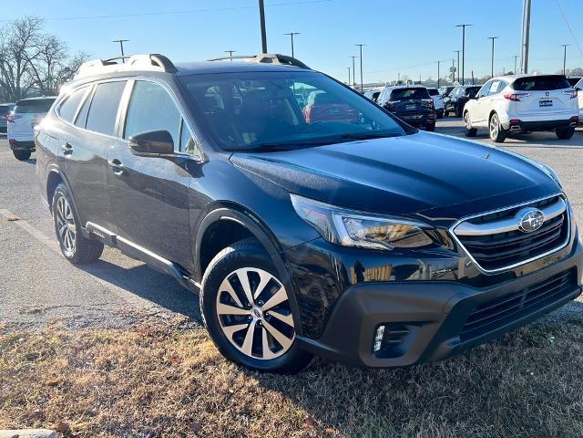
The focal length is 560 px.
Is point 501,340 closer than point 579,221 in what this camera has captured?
Yes

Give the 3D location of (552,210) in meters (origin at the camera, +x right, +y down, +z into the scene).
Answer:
(1.36, -0.04, 2.89)

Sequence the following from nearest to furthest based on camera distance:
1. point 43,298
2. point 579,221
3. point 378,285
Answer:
point 378,285
point 43,298
point 579,221

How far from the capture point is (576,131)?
1605cm

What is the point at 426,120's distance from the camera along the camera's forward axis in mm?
18391

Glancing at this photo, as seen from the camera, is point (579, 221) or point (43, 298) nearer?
point (43, 298)

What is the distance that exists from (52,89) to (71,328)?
73.3 m

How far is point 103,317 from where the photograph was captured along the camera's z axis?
4109 millimetres

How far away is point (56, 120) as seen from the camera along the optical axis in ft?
17.6

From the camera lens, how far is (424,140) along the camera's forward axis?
145 inches

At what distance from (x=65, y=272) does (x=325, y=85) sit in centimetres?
295

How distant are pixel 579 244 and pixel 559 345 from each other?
0.63 metres

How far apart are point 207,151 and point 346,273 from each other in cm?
127

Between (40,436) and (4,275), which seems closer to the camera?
(40,436)

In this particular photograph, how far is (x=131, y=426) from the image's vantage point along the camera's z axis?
8.95 ft

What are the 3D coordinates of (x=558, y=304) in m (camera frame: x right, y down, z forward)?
(1.41, 0.45, 2.95)

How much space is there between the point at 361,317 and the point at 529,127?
1211cm

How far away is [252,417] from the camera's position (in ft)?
9.11

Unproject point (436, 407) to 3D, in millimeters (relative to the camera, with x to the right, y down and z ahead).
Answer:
(726, 939, 2781)

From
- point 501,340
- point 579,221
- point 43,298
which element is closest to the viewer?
point 501,340

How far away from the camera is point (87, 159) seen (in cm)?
448

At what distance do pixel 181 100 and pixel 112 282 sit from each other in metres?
2.07

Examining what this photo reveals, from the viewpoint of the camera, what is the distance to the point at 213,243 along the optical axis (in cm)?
333
